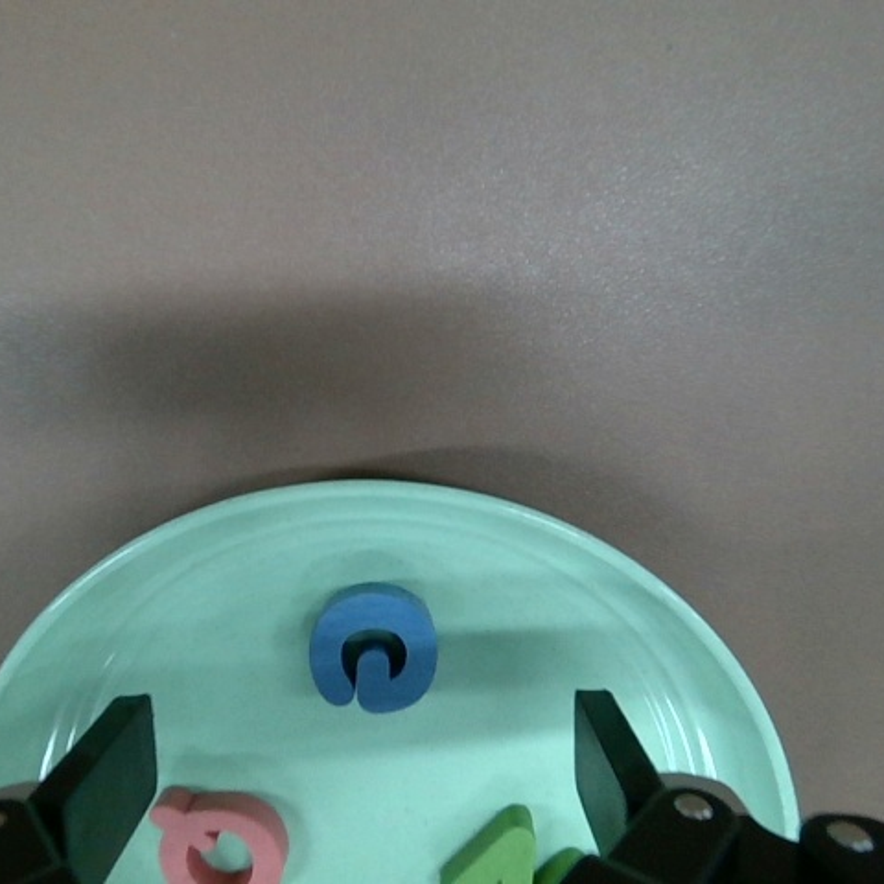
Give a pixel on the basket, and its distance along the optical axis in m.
The camera can't see the basket from here.
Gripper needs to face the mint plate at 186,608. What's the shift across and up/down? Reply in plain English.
0.044 meters left and 0.018 meters up to line up with the mint plate at 186,608.
